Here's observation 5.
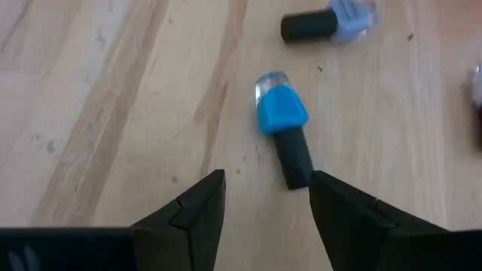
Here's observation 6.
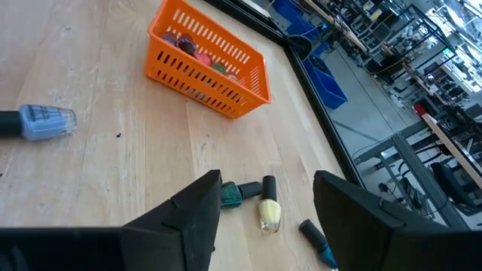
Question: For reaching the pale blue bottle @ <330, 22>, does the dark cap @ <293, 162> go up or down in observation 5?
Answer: up

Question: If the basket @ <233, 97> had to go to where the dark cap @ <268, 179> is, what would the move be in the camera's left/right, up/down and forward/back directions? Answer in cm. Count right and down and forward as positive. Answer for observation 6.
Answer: (4.0, 9.5, -0.9)

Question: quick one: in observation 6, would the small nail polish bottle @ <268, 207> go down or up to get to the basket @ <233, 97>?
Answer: up

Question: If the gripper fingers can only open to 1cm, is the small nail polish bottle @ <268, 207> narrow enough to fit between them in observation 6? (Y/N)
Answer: N.

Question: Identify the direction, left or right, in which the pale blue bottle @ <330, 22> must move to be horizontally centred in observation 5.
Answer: left

